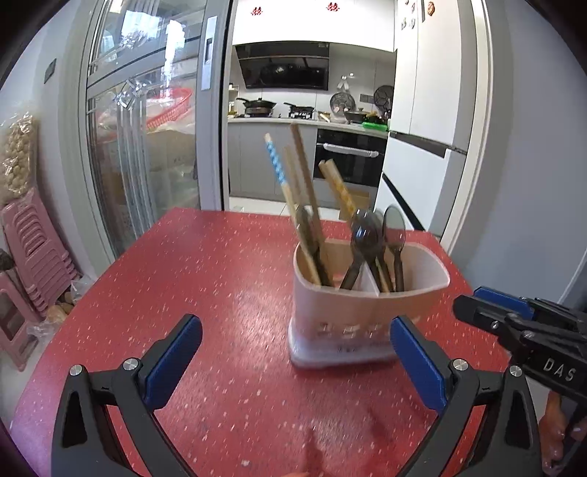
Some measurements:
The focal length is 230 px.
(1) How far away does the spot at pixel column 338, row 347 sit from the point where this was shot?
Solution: Approximately 23 centimeters.
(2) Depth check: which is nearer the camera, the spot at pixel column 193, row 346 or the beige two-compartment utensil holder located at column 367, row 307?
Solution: The spot at pixel column 193, row 346.
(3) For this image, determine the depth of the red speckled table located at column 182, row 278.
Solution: Approximately 36 centimeters.
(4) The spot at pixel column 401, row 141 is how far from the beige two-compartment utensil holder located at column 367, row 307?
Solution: Approximately 109 centimeters.
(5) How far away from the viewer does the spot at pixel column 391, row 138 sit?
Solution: Approximately 116 centimeters.
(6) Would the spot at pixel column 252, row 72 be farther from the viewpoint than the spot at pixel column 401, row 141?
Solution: Yes.
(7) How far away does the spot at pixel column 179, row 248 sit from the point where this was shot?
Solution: Approximately 44 centimeters.
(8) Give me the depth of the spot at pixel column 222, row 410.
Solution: Approximately 19 centimeters.
